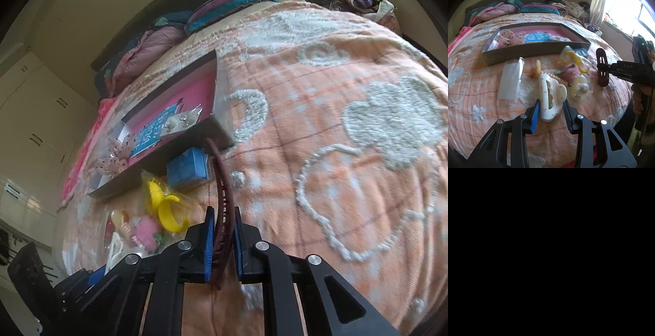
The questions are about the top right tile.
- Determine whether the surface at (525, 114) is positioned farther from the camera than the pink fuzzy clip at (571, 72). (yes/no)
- no
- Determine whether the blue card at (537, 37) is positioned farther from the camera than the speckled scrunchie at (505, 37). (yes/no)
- yes
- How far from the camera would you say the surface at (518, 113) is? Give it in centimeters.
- 10.9 cm
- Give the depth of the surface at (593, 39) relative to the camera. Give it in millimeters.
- 332 mm
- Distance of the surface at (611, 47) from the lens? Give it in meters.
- 1.190 m
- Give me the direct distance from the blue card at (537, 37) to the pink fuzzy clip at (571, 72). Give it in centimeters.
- 18.3 cm
